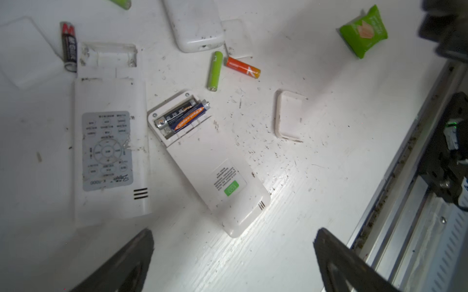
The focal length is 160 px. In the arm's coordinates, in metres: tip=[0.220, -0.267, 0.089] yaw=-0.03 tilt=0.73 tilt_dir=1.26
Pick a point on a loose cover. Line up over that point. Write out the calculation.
Loose cover: pixel (288, 115)
Where the gripper would land: (215, 216)
Error right in the picture: about 0.091 m
Error up in the picture: about 0.105 m
Picture right, in the arm's axes = (cos(yaw), sin(yaw)) = (cos(-0.03), sin(-0.03)) = (1.000, -0.030)
Picture up, in the arm's axes = (-sin(yaw), cos(yaw)) = (0.030, 1.000)
Move = error right * picture right + error up * picture up = 0.091 * (1.000, -0.030) + 0.105 * (0.030, 1.000) = (0.094, 0.102) m
Goal = tip + move = (0.220, -0.267) + (0.094, 0.102) = (0.314, -0.165) m
Length of the move = sqrt(0.094^2 + 0.102^2) = 0.139 m
Lined up already (within 0.02 m)? 0.139 >= 0.02, so no
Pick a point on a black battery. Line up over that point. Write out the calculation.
Black battery: pixel (68, 46)
Where the gripper would land: (215, 216)
Error right in the picture: about -0.139 m
Error up in the picture: about 0.143 m
Picture right, in the arm's axes = (cos(yaw), sin(yaw)) = (cos(-0.03), sin(-0.03)) = (1.000, -0.030)
Picture up, in the arm's axes = (-sin(yaw), cos(yaw)) = (0.030, 1.000)
Move = error right * picture right + error up * picture up = -0.139 * (1.000, -0.030) + 0.143 * (0.030, 1.000) = (-0.135, 0.147) m
Goal = tip + move = (0.220, -0.267) + (-0.135, 0.147) = (0.085, -0.120) m
Length of the move = sqrt((-0.135)^2 + 0.147^2) = 0.200 m
Lined up already (within 0.02 m)? 0.200 >= 0.02, so no
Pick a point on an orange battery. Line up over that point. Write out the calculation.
Orange battery: pixel (243, 67)
Where the gripper would land: (215, 216)
Error right in the picture: about 0.029 m
Error up in the picture: about 0.151 m
Picture right, in the arm's axes = (cos(yaw), sin(yaw)) = (cos(-0.03), sin(-0.03)) = (1.000, -0.030)
Picture up, in the arm's axes = (-sin(yaw), cos(yaw)) = (0.030, 1.000)
Move = error right * picture right + error up * picture up = 0.029 * (1.000, -0.030) + 0.151 * (0.030, 1.000) = (0.034, 0.150) m
Goal = tip + move = (0.220, -0.267) + (0.034, 0.150) = (0.254, -0.117) m
Length of the move = sqrt(0.034^2 + 0.150^2) = 0.154 m
Lined up already (within 0.02 m)? 0.154 >= 0.02, so no
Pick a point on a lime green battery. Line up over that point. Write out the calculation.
Lime green battery: pixel (215, 70)
Where the gripper would land: (215, 216)
Error right in the picture: about -0.003 m
Error up in the picture: about 0.142 m
Picture right, in the arm's axes = (cos(yaw), sin(yaw)) = (cos(-0.03), sin(-0.03)) = (1.000, -0.030)
Picture up, in the arm's axes = (-sin(yaw), cos(yaw)) = (0.030, 1.000)
Move = error right * picture right + error up * picture up = -0.003 * (1.000, -0.030) + 0.142 * (0.030, 1.000) = (0.001, 0.142) m
Goal = tip + move = (0.220, -0.267) + (0.001, 0.142) = (0.221, -0.125) m
Length of the move = sqrt(0.001^2 + 0.142^2) = 0.142 m
Lined up already (within 0.02 m)? 0.142 >= 0.02, so no
